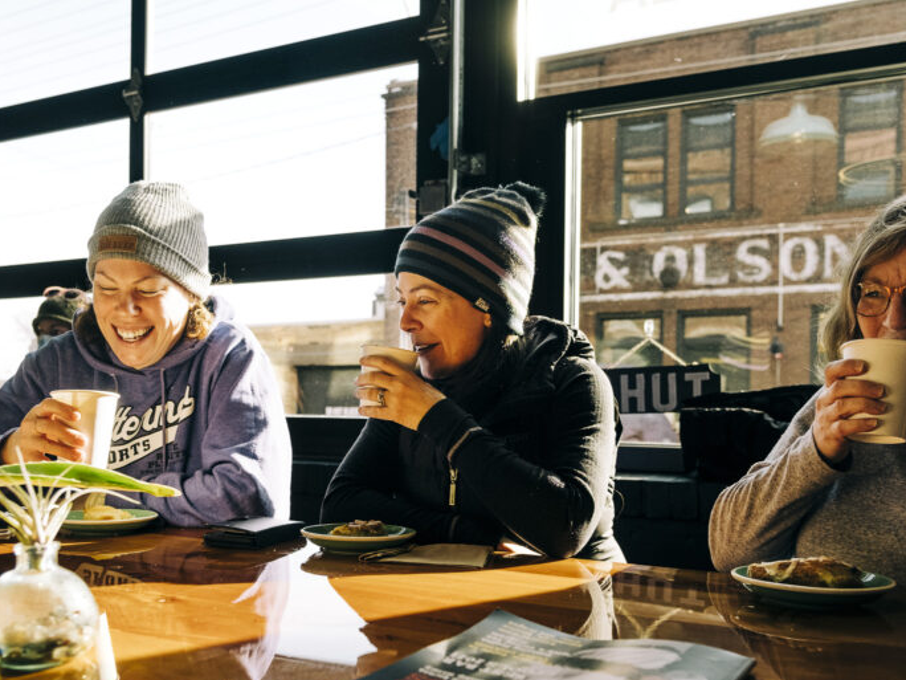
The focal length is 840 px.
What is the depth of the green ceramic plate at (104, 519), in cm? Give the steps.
Edges: (61, 525), (158, 519)
Real size ~ 17.2 cm
Apparent size = sqrt((158 - 61)**2 + (525 - 519)**2) = 97 px
Distance = focal length * real size / apparent size = 840 * 17.2 / 97 = 148.9 cm
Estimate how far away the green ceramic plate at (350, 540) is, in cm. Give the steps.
Edges: (302, 536), (415, 534)
Real size ~ 17.9 cm
Apparent size = sqrt((415 - 302)**2 + (536 - 534)**2) = 113 px
Distance = focal length * real size / apparent size = 840 * 17.9 / 113 = 133.1 cm
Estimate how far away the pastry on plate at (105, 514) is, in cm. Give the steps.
Edges: (83, 514), (129, 514)
Real size ~ 8.4 cm
Apparent size = 129 - 83 = 46 px
Distance = focal length * real size / apparent size = 840 * 8.4 / 46 = 153.4 cm
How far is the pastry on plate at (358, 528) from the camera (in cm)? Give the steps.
Edges: (332, 529), (386, 529)
Real size ~ 9.0 cm
Apparent size = 386 - 332 = 54 px
Distance = focal length * real size / apparent size = 840 * 9.0 / 54 = 140.0 cm
